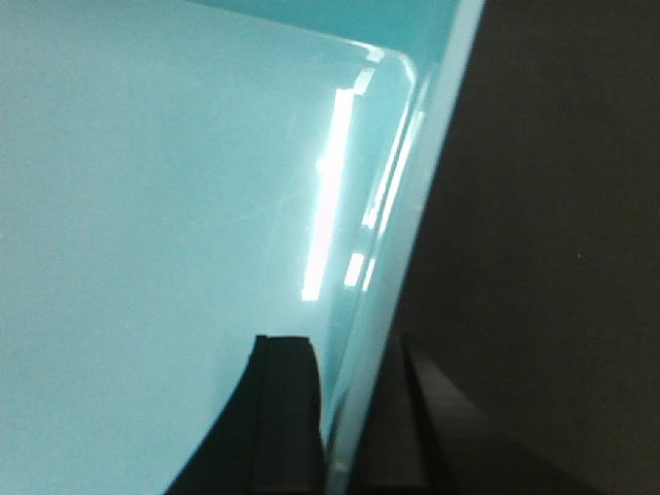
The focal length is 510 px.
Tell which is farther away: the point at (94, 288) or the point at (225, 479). The point at (94, 288) is further away.
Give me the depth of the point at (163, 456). Around 7.5 inches.
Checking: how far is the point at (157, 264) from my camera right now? Its depth is about 7.5 inches.
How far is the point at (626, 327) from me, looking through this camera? Around 15.8 inches.
